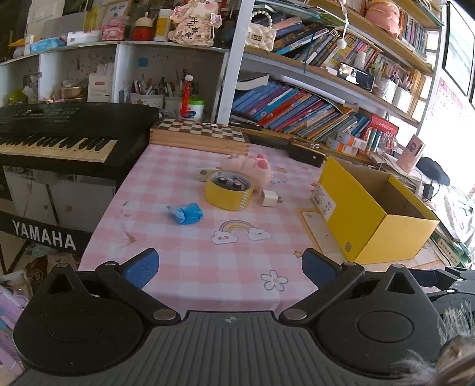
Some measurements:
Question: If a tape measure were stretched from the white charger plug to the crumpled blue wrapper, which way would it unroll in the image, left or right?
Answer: left

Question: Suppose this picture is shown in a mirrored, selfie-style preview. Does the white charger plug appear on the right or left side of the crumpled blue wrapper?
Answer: left

